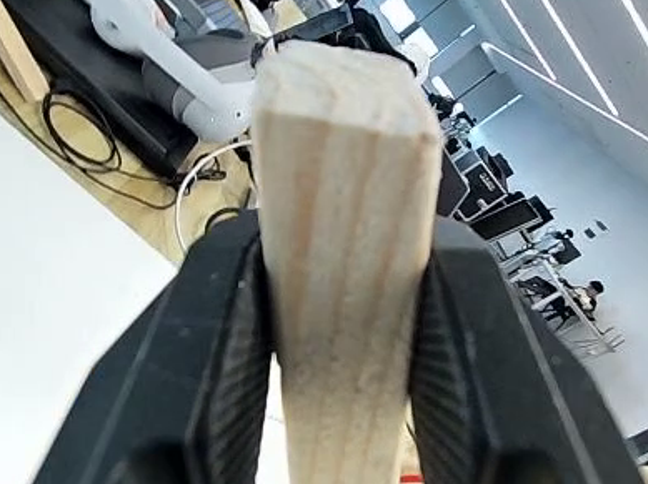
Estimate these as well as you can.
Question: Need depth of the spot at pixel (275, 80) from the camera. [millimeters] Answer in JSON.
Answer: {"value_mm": 69}

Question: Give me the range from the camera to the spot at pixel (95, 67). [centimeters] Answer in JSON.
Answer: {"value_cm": 53.1}

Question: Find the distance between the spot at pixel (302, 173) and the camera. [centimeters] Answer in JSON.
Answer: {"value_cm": 6.7}

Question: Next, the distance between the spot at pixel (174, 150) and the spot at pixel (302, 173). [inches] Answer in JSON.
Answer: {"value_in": 20.3}

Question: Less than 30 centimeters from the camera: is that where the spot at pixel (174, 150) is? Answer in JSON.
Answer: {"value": false}

